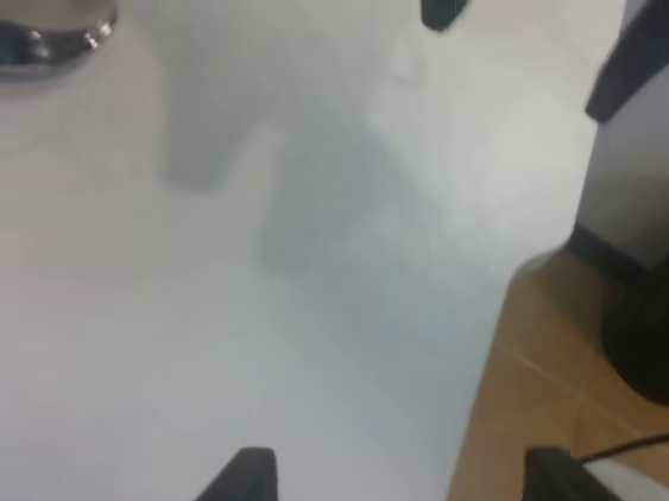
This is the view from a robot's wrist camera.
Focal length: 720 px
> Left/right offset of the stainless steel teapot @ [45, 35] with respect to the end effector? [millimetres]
left by 120
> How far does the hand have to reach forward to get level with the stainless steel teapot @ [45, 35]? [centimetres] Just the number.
16.4
